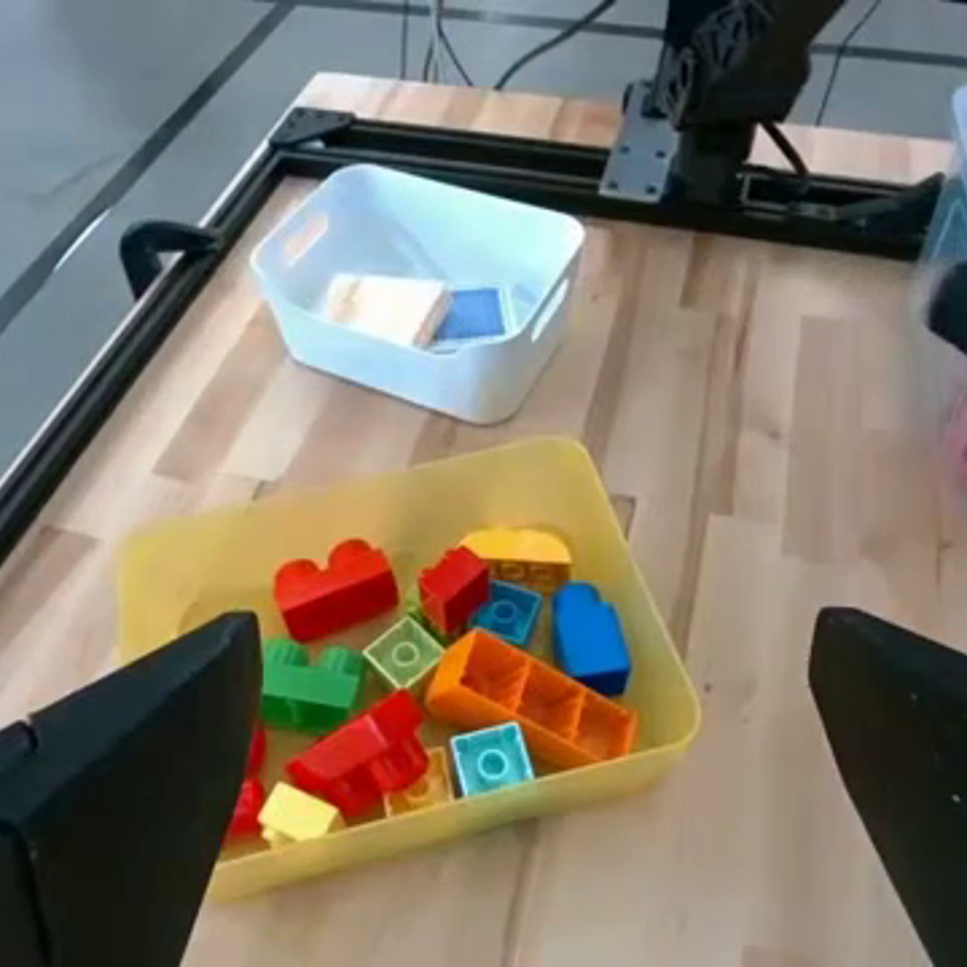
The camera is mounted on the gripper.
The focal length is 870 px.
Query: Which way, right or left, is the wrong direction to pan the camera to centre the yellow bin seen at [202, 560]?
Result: right
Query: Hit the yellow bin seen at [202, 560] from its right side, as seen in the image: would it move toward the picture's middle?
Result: no
